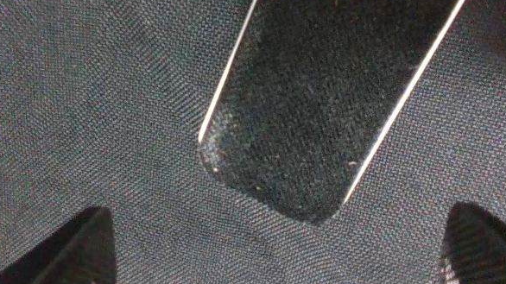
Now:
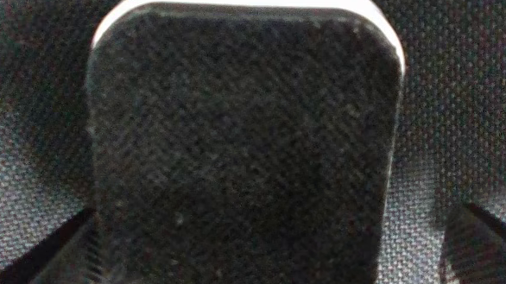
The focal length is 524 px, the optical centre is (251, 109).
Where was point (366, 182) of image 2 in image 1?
out of view
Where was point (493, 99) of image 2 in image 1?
out of view
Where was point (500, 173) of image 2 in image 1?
out of view
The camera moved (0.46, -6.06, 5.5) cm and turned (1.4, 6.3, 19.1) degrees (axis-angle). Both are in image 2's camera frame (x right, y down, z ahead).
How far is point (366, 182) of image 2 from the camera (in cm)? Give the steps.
In image 1: out of view, so can't triangulate
Estimated depth ≈ 9.5 cm
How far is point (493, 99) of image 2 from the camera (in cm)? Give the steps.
In image 1: out of view, so can't triangulate
Estimated depth ≈ 12.4 cm
